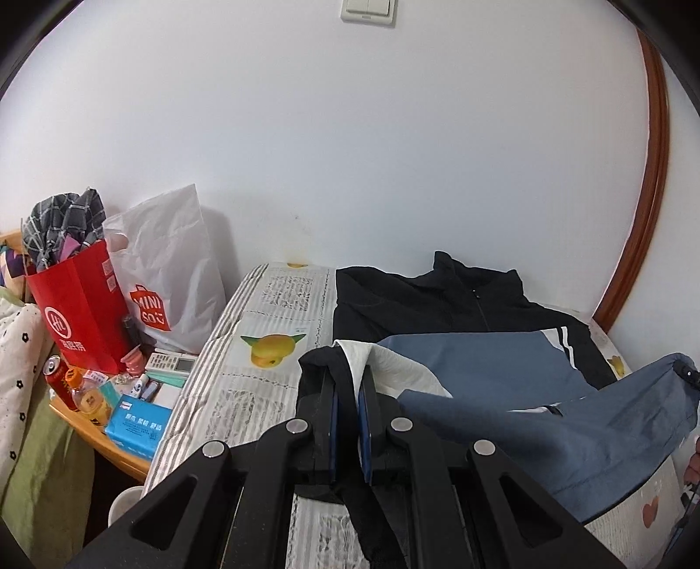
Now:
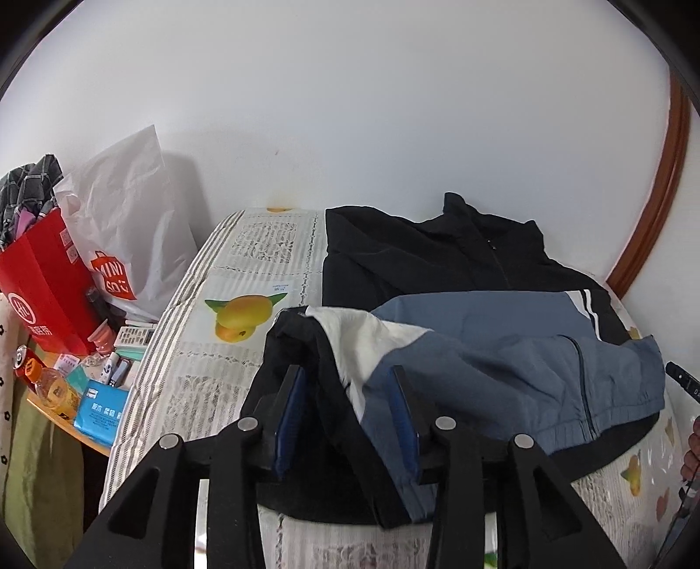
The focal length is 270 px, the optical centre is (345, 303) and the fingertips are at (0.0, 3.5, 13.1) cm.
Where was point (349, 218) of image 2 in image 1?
[353, 277]
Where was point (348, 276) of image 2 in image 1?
[352, 323]
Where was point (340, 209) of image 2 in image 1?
[346, 269]
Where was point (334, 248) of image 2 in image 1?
[342, 300]
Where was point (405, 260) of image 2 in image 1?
[396, 311]
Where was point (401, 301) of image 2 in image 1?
[393, 339]
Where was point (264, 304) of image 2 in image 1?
[288, 341]
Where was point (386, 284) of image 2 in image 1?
[381, 329]
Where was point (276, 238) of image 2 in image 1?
[295, 290]
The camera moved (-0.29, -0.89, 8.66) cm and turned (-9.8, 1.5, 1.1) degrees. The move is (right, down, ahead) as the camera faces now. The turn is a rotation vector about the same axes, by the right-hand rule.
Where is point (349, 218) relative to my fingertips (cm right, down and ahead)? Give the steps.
In image 1: (353, 277)
Lens distortion: too large to triangulate
Depth ≈ 32.4 cm
Right of the camera ≈ 0.5 cm
Down from the camera ≈ -10.5 cm
Offset = (right, down, depth) - fingertips = (0.5, -10.5, 32.4) - (0.0, 3.5, 13.1) = (0.5, -14.0, 19.3) cm
Would the fingertips close on that exact spot? no
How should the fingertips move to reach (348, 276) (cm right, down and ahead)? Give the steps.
In image 1: (352, 323)
Lens distortion: small
Corrected for the turn = (352, 323) rotated by (9.8, -1.5, -1.1) degrees = (345, 277)
Parallax in x = 345 - 348 = -3 px, too small to triangulate
Depth ≈ 27.5 cm
Right of the camera = (x - centre x) * depth / focal length = (348 - 345) * 27.5 / 270 = 0.3 cm
Down from the camera = (y - centre y) * depth / focal length = (276 - 303) * 27.5 / 270 = -2.8 cm
Offset = (right, down, depth) - fingertips = (0.3, -2.8, 27.5) - (0.0, 3.5, 13.1) = (0.3, -6.3, 14.4) cm
Would the fingertips close on that exact spot? no
